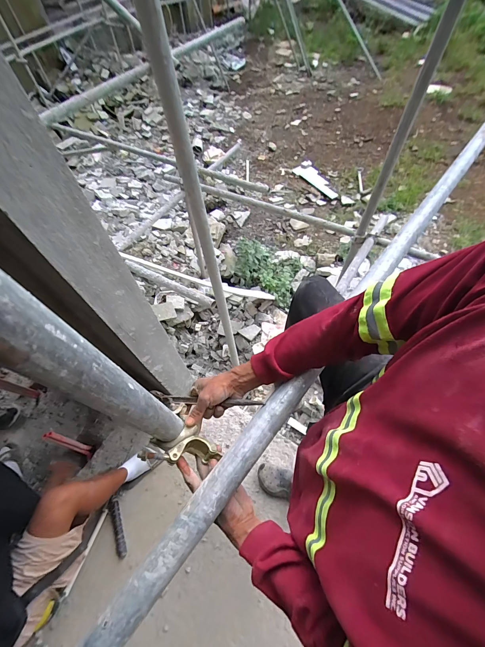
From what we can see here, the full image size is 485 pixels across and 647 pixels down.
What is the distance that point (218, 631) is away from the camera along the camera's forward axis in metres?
1.008

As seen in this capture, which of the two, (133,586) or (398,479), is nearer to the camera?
(398,479)

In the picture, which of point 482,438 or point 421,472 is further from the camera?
point 421,472

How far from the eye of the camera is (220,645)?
98.8 cm

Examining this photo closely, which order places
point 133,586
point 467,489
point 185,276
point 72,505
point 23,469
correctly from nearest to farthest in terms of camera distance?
point 467,489
point 133,586
point 72,505
point 23,469
point 185,276

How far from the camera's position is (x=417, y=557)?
6.42 inches

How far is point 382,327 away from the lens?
1.193ft

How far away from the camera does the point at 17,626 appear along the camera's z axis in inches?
29.64

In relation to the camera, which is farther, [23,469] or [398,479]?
[23,469]

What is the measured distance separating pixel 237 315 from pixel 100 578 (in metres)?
2.228

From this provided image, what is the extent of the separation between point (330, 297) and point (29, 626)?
1.248 metres

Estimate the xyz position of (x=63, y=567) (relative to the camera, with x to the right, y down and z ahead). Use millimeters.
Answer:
(-550, 747, 852)

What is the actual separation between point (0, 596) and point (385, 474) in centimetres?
115.6

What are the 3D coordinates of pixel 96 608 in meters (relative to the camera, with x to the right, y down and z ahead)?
(-0.540, 1.052, 1.026)

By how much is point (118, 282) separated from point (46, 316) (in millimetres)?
571

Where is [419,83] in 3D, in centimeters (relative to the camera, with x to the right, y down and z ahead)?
(59.1, -80.0, 92.8)

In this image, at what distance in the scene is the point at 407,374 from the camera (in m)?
0.277

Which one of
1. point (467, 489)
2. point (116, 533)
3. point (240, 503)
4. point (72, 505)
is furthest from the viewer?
point (116, 533)

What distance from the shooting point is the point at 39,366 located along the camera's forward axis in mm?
195

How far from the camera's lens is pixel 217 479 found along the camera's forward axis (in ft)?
1.391

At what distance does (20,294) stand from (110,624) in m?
0.430

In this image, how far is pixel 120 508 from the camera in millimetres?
1197

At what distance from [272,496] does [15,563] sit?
88.6 centimetres
